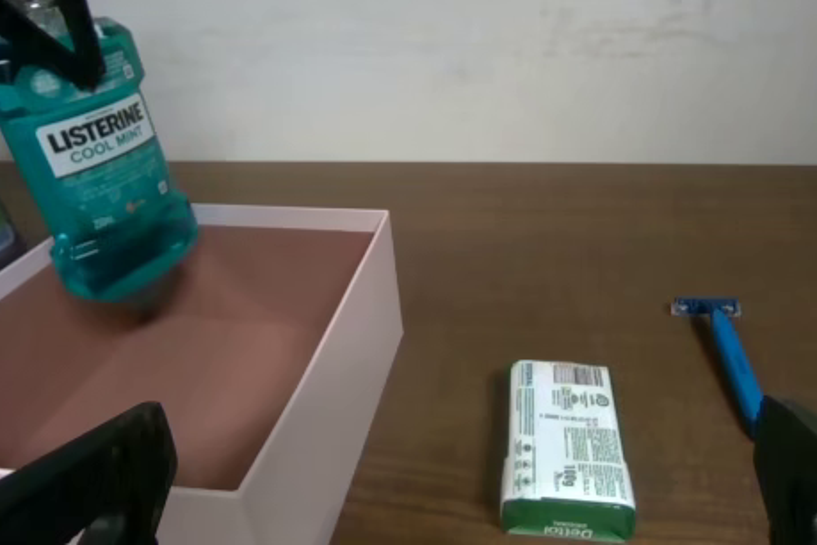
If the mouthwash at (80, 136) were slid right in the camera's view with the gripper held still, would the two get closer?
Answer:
yes
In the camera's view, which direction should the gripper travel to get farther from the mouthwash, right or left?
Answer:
right
